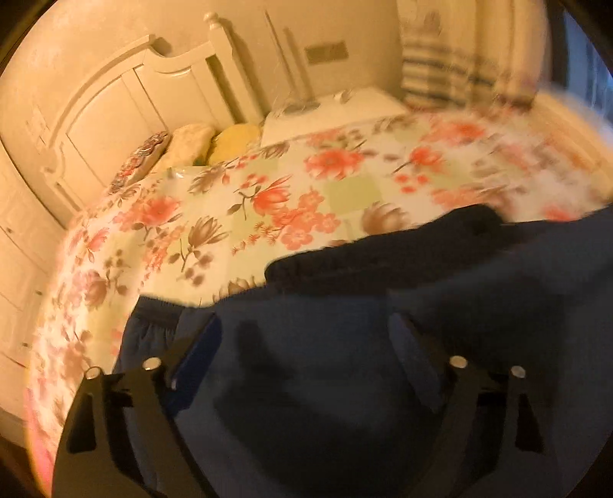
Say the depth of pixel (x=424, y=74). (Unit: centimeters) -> ~53.3 cm
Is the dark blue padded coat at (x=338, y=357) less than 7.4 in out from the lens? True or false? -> True
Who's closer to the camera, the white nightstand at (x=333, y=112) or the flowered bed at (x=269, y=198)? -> The flowered bed
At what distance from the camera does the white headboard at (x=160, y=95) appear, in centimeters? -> ~70.7 cm
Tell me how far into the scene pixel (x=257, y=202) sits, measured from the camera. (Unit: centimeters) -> ~27.0 cm
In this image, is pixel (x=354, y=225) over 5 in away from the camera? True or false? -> True
